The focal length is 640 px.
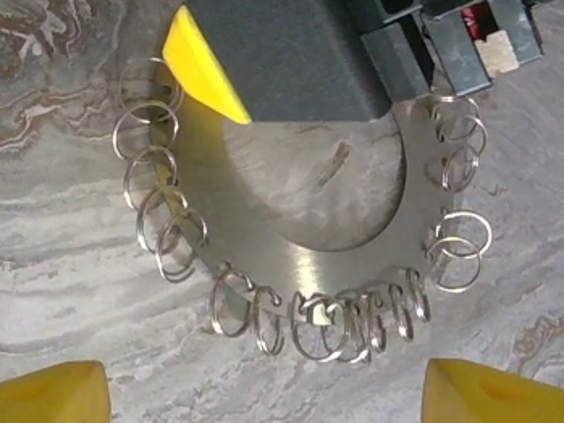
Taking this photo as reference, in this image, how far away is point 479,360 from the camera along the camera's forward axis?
0.270m

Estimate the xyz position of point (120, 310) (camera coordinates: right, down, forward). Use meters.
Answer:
(-0.051, 0.031, 0.201)

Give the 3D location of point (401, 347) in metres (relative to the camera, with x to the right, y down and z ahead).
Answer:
(0.046, 0.052, 0.252)

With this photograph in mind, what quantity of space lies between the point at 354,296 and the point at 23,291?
0.390ft

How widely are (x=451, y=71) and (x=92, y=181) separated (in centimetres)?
12.0

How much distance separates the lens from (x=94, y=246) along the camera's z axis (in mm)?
201

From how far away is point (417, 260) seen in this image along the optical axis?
0.263 metres

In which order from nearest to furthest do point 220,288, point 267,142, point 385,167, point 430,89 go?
point 430,89 → point 220,288 → point 267,142 → point 385,167

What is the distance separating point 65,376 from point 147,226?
129 millimetres

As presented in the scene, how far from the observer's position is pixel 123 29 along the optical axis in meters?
0.222

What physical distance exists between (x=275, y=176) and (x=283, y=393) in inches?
3.04

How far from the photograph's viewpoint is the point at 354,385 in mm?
238

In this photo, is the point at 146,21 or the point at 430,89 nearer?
the point at 430,89

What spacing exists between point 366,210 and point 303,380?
7.2cm

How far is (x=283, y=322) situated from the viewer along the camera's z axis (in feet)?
0.752

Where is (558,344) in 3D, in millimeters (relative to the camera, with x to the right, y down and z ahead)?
(125, 60, 296)

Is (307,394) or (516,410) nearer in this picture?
(516,410)

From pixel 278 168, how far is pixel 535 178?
0.145 meters

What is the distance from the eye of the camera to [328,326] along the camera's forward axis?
237 mm

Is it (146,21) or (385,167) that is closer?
(146,21)

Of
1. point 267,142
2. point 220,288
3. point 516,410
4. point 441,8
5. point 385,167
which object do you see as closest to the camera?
point 516,410

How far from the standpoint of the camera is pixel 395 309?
252 millimetres

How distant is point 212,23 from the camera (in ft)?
0.505
